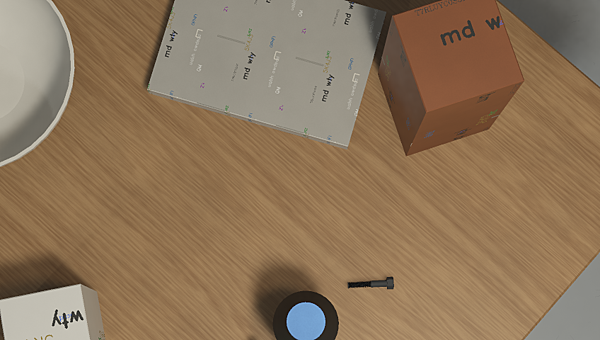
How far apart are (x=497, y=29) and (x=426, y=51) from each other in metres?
0.055

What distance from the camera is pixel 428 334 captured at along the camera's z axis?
4.012ft

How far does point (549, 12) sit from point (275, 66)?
89.1cm

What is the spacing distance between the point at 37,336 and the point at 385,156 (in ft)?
1.110

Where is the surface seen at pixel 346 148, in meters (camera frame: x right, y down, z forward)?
(0.040, -0.019, 1.242)

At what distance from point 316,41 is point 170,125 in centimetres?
14.8

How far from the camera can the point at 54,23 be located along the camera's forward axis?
1221 millimetres

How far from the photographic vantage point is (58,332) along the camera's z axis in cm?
112.8

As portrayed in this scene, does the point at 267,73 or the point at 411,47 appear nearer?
the point at 411,47

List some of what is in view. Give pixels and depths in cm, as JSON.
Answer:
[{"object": "bolt", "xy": [373, 283], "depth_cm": 122.2}, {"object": "book", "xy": [271, 62], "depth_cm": 124.1}]

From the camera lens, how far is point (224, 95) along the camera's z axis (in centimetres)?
123.7

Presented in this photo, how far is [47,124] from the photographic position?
1217 mm

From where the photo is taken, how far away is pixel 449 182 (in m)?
1.243

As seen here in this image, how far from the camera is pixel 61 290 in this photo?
113.3 centimetres

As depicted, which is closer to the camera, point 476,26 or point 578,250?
point 476,26

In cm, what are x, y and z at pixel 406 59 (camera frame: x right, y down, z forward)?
(7.9, -8.2, 105.9)

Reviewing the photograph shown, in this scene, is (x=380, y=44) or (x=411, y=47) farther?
(x=380, y=44)

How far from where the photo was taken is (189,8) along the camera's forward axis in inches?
49.15
